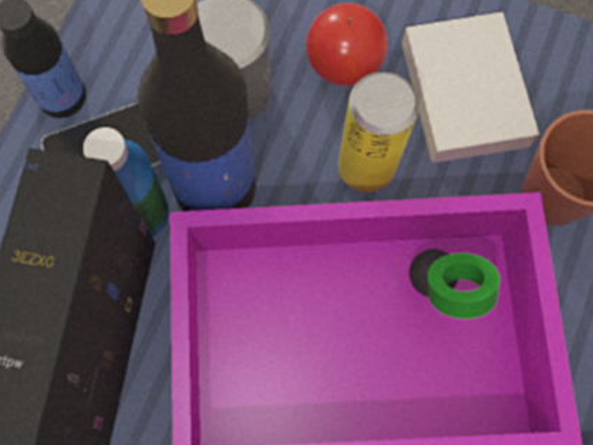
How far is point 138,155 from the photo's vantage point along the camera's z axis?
581 millimetres

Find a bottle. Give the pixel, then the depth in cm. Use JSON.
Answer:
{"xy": [40, 59], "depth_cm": 62.3}

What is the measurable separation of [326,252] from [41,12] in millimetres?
1132

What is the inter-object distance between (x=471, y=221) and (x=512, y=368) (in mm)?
131

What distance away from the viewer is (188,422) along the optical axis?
562 mm

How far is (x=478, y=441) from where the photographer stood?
1.845 ft

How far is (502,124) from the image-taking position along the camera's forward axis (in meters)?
0.692

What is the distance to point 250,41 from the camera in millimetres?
622

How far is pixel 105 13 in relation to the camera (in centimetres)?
75.5

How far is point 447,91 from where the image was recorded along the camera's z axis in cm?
70.1

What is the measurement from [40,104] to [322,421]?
1.266ft

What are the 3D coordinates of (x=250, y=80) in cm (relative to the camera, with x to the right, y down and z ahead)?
(-3.9, -12.1, 64.7)

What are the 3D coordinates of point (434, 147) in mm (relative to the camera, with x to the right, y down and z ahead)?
(124, -68, 692)

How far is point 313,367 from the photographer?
64.8 cm

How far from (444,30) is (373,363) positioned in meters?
0.317
